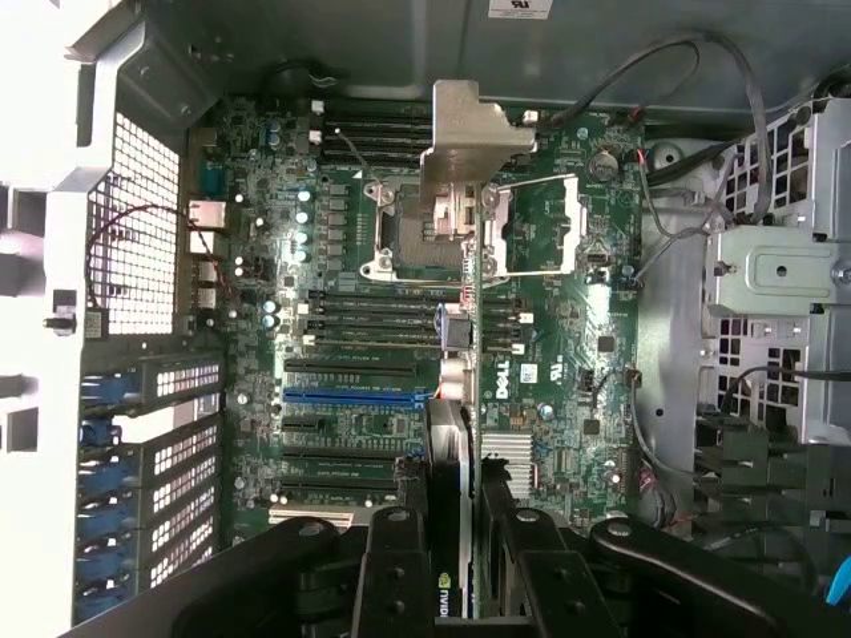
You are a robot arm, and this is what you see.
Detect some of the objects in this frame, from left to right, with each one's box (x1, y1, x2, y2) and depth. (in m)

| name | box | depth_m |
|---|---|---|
| green motherboard | [199, 98, 641, 544] | 0.360 |
| silver heatsink | [481, 432, 535, 500] | 0.357 |

